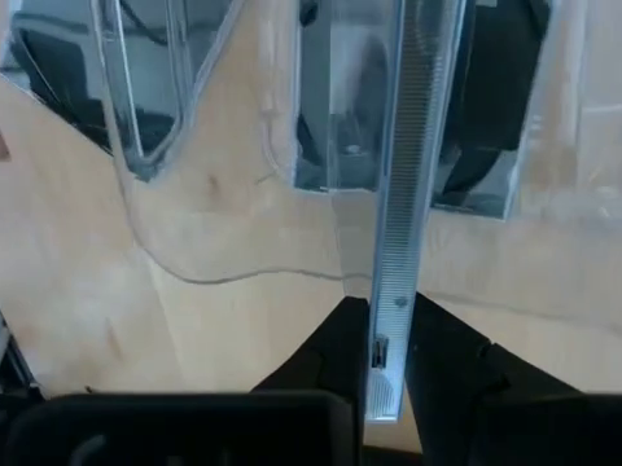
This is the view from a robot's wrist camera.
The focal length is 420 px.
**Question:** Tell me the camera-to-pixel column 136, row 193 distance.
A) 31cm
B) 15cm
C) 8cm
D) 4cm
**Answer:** A)

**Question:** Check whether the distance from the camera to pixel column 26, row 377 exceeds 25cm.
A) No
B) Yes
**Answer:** B)

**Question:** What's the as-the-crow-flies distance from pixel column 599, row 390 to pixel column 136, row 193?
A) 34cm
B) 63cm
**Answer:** A)

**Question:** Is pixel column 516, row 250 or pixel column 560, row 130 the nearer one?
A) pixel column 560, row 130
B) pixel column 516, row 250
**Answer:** A)

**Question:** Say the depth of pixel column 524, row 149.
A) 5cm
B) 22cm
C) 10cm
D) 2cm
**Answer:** B)

